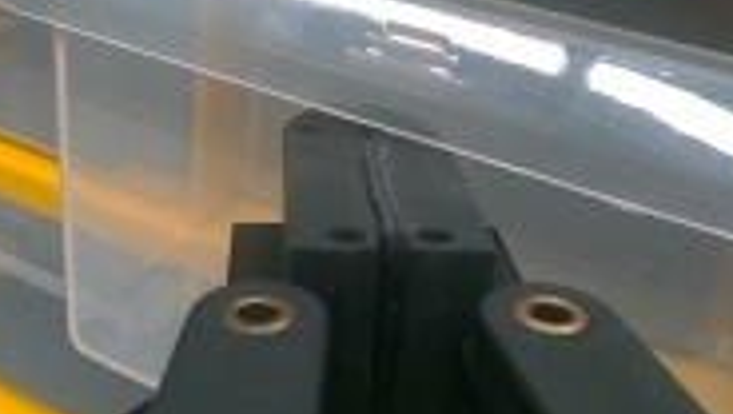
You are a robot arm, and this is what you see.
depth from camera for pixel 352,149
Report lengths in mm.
108 mm from the camera.

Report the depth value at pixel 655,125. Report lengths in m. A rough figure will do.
Maybe 0.08 m.

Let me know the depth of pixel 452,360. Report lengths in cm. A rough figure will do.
About 9 cm from the camera.

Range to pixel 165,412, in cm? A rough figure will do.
Roughly 6 cm.

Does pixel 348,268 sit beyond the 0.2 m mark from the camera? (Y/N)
N

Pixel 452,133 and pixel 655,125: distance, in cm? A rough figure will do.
Roughly 2 cm in a straight line.

